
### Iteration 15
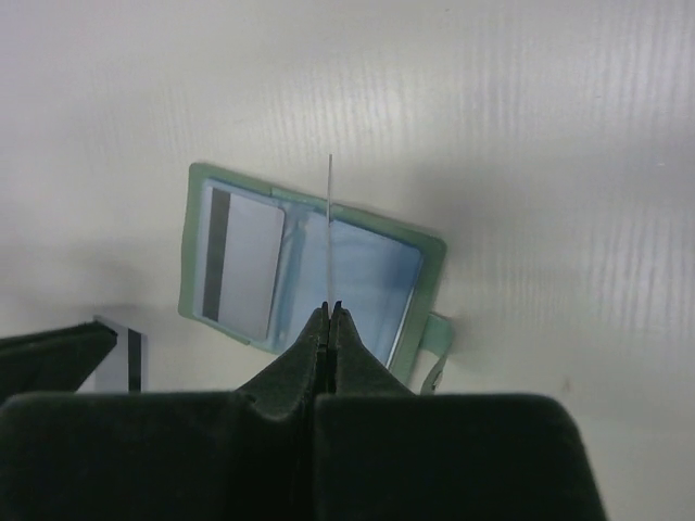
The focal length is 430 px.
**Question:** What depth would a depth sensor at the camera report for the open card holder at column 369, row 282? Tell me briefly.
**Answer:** 23.3 centimetres.


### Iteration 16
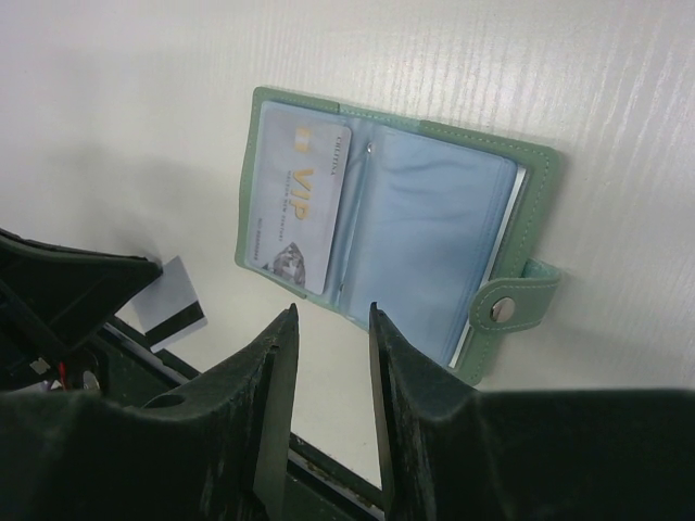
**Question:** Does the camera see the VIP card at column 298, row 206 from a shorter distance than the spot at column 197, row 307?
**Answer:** yes


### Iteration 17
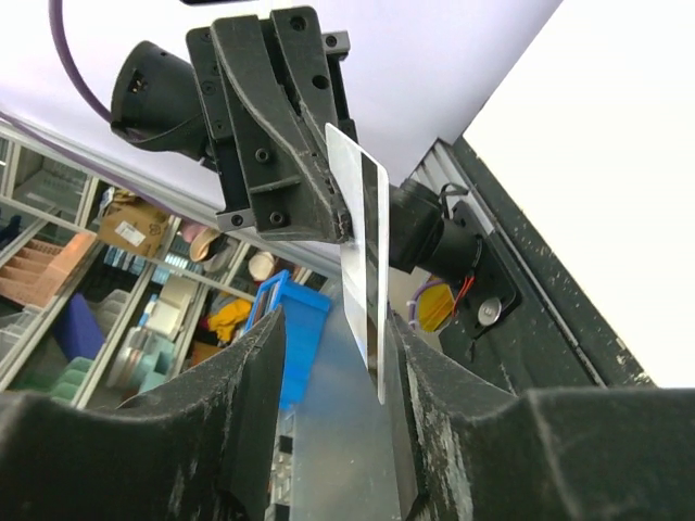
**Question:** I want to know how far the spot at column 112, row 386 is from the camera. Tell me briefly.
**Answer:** Estimated at 203.5 centimetres.

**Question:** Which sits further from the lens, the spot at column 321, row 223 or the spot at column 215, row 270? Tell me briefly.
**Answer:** The spot at column 215, row 270 is the farther one.

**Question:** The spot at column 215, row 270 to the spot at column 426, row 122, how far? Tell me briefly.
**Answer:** My estimate is 210.5 centimetres.

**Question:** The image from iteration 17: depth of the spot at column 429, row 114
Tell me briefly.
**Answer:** The spot at column 429, row 114 sits about 69.7 centimetres away.

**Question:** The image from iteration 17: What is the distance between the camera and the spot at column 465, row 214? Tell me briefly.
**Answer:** I'd estimate 54.0 centimetres.


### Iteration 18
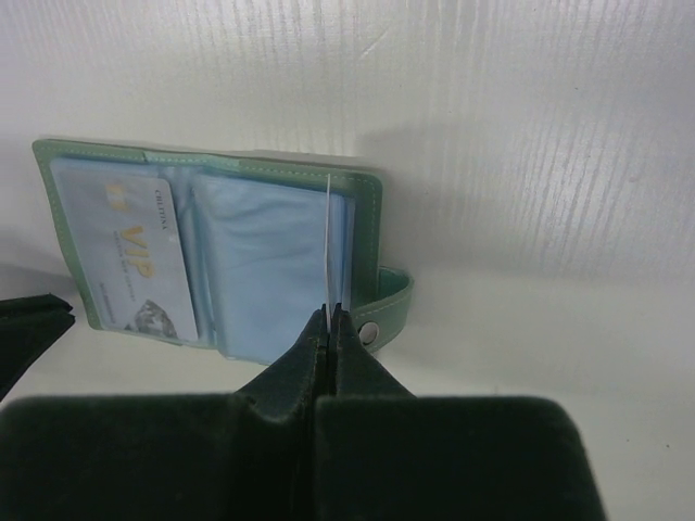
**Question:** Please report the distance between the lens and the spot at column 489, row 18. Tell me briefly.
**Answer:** That's 13.3 centimetres.

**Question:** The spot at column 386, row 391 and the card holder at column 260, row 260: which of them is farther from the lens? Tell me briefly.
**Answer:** the card holder at column 260, row 260

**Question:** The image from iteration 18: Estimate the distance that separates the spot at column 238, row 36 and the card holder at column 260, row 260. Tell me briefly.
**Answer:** approx 8.6 centimetres

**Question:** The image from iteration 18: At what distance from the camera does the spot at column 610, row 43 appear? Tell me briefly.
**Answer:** Depth: 13.0 centimetres.


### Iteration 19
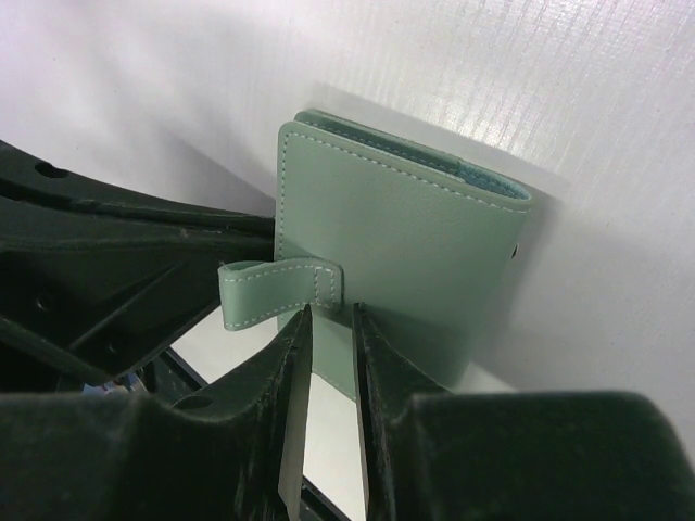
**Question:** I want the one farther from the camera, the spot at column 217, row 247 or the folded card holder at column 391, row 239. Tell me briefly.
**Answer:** The spot at column 217, row 247 is further.

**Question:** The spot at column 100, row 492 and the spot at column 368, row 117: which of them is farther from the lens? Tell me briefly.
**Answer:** The spot at column 368, row 117 is further.

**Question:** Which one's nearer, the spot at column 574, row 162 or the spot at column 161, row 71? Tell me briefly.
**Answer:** Pretty sure it's the spot at column 574, row 162.


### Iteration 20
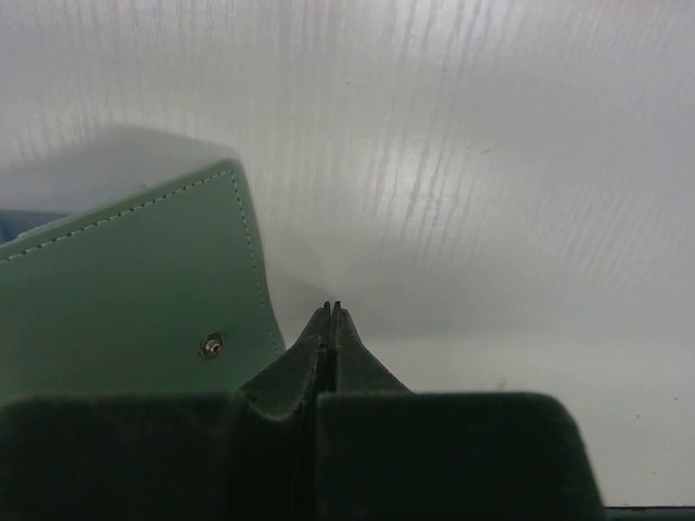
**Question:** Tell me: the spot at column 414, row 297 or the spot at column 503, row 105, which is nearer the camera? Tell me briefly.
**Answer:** Going with the spot at column 503, row 105.

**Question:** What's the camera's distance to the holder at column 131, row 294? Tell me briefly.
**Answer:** Somewhere near 11.8 centimetres.

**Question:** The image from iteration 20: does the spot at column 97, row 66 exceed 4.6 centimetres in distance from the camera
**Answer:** yes

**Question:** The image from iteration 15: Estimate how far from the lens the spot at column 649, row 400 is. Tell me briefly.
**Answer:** The depth is 20.0 centimetres.

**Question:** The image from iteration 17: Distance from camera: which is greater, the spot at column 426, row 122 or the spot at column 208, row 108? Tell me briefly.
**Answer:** The spot at column 426, row 122, by depth.

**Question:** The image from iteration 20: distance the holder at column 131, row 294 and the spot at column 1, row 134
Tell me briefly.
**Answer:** Around 5.9 centimetres, point to point.

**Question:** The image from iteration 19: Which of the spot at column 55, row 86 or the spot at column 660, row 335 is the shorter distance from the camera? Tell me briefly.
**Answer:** The nearer one is the spot at column 660, row 335.

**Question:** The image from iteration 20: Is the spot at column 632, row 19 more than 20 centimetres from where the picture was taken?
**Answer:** no

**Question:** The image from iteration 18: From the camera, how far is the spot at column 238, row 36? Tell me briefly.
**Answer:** 15.2 centimetres or so.

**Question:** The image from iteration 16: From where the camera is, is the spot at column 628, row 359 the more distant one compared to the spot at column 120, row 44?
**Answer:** no

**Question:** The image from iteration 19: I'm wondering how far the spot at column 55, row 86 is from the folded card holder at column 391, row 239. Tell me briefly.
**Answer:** Just about 25.0 centimetres.

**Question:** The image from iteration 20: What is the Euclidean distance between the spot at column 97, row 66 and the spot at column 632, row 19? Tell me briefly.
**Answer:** About 15.2 centimetres apart.

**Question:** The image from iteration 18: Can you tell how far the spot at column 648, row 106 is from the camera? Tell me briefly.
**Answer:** It's 13.5 centimetres away.

